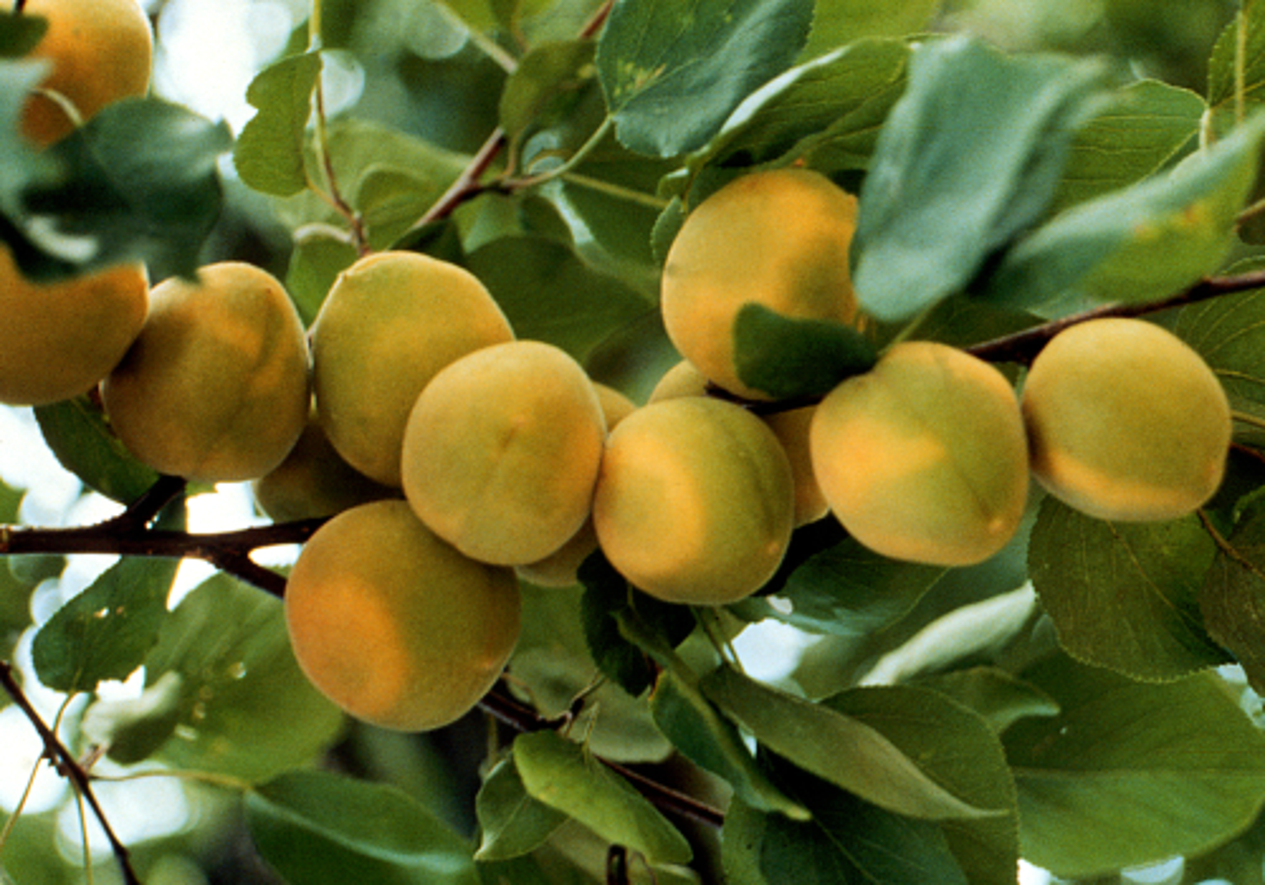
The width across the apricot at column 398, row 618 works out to five centimetres.
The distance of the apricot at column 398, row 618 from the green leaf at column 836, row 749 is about nine centimetres.
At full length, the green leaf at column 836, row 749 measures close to six centimetres.
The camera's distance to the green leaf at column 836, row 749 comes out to thirty-two centimetres.
